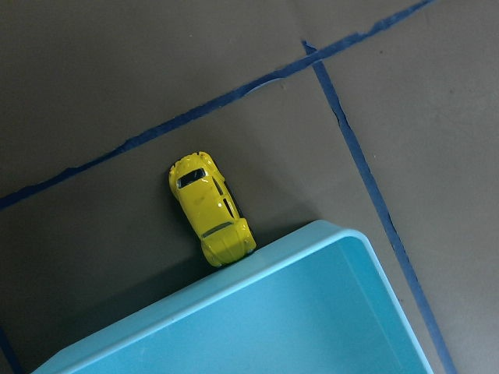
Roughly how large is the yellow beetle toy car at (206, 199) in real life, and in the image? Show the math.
Physical size ≈ 10.4 cm
Edges: (184, 157), (237, 260)
Apparent size = √((237 − 184)² + (260 − 157)²) = 116 px
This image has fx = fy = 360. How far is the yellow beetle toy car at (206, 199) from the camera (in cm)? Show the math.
Distance = focal length × physical size / apparent size = 360 × 10.4 / 116 = 32.3 cm
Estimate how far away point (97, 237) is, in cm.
35.0
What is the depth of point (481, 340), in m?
0.35
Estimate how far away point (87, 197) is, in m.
0.35
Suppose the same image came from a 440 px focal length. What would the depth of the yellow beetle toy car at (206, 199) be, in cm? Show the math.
Distance = focal length × physical size / apparent size = 440 × 10.4 / 116 = 39.4 cm
